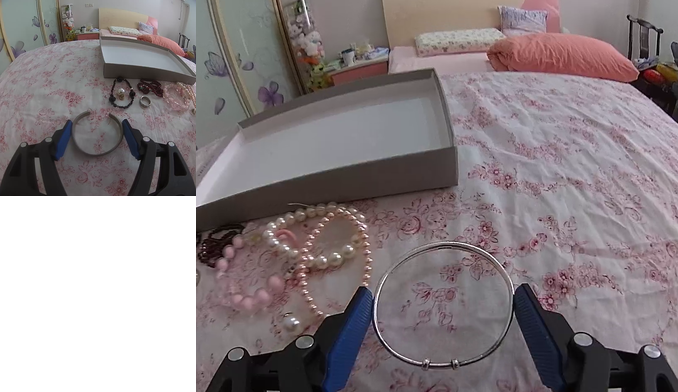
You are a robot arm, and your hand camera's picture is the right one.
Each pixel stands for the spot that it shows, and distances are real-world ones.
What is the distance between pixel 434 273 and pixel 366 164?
0.082 meters

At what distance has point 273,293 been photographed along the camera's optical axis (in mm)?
137

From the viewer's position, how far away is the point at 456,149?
16.8cm

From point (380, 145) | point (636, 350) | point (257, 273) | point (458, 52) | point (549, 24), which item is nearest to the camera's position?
point (636, 350)

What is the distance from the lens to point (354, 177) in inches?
6.77

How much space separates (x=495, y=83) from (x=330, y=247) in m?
0.313

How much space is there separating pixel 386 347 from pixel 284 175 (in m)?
0.205

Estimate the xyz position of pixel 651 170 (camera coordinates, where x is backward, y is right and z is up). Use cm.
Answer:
(-18.8, 21.2, 3.3)

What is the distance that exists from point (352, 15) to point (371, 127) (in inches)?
83.36

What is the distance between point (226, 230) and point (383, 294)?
187mm

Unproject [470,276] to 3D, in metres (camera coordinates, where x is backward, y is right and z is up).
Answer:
(-0.136, 0.018, -0.044)

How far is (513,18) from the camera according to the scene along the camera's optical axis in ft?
5.413

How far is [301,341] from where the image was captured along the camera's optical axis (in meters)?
0.064

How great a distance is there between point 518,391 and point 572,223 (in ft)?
0.364

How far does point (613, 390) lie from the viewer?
0.075 meters

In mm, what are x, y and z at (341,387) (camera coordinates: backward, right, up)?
(-59, -30, -58)

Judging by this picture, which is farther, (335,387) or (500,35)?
(500,35)

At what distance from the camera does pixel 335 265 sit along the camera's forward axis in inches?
5.83

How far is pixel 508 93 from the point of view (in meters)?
0.312

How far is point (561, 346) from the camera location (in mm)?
62

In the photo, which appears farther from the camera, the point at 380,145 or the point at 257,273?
the point at 380,145

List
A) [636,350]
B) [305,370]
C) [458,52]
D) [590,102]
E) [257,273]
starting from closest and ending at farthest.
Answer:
[305,370], [636,350], [257,273], [590,102], [458,52]

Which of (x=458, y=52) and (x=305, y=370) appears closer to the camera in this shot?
(x=305, y=370)
